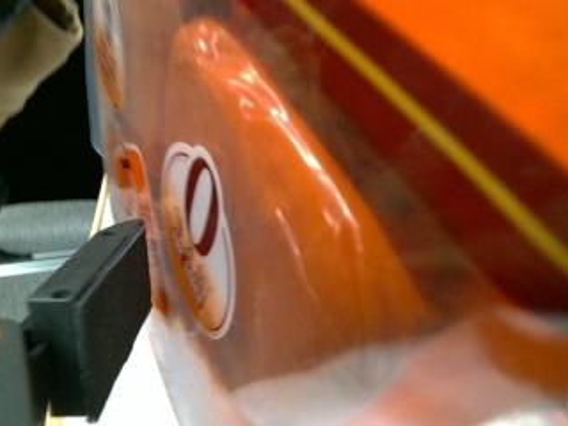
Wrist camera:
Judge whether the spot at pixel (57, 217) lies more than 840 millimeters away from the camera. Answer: yes
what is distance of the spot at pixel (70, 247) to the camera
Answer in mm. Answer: I'd say 1315 millimeters.
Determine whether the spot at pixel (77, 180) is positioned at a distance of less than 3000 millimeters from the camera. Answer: yes
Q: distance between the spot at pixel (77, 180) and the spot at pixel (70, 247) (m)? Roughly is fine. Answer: About 0.28 meters.
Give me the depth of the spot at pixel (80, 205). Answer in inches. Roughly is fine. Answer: Maybe 60 inches.
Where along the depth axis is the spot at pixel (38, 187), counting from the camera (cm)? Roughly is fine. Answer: 139 centimeters from the camera.
